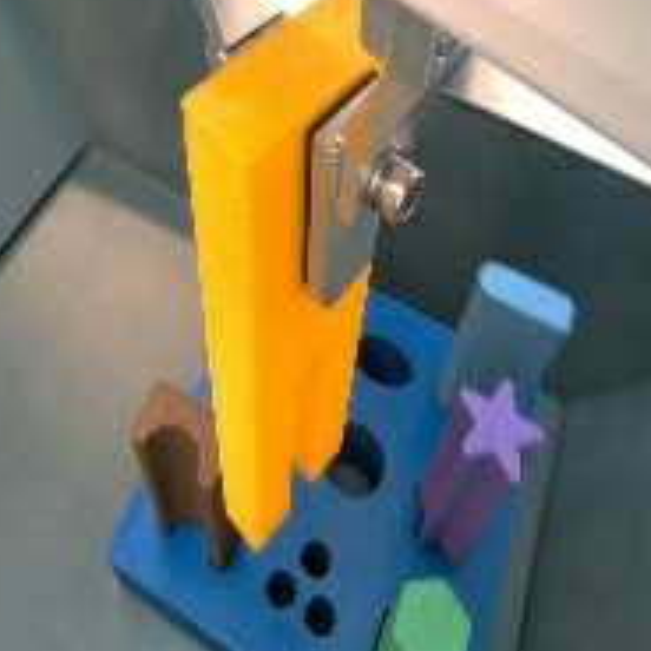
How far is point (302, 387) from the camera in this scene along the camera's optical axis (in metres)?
0.202

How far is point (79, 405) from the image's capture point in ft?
1.411

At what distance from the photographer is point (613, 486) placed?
404 millimetres

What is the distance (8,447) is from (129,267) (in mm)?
157

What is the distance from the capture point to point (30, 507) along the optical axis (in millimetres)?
389

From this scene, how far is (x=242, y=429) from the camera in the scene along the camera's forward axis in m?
0.180

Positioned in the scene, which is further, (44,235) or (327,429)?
(44,235)

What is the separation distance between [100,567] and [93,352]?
141 mm

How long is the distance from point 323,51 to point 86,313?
1.321 feet

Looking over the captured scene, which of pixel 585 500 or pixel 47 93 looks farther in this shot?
pixel 47 93

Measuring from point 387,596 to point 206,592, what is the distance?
11.1 centimetres

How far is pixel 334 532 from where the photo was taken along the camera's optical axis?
0.357 meters

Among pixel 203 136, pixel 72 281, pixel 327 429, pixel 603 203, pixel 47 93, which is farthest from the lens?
pixel 47 93

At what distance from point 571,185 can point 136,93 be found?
0.372m

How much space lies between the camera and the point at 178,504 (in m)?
0.330

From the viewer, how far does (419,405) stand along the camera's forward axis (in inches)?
15.96

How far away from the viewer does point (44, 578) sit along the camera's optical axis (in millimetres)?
369

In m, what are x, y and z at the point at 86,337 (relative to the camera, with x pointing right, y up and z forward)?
(-0.205, -0.008, 0.457)

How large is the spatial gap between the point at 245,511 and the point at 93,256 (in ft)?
1.146

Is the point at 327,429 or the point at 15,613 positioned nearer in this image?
the point at 327,429

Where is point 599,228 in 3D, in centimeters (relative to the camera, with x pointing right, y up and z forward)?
(18.8, 5.0, 39.9)

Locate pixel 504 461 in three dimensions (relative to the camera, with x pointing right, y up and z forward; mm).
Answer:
(87, -50, 279)

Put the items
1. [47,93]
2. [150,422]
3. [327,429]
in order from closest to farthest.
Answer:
[327,429] < [150,422] < [47,93]
